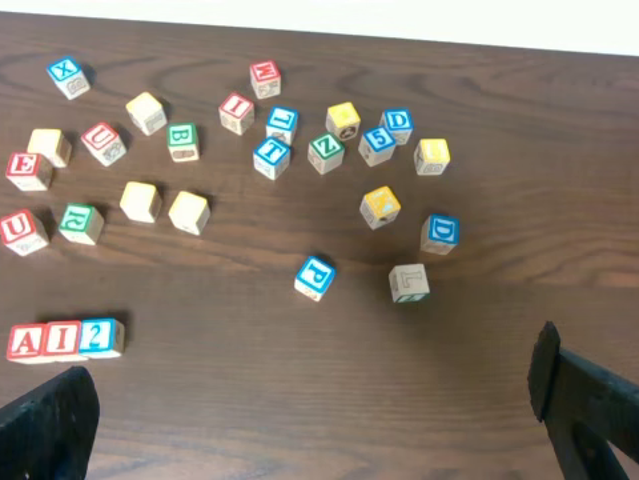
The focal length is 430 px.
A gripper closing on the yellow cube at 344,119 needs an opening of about 3.8 cm.
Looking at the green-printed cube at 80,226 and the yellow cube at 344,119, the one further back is the yellow cube.
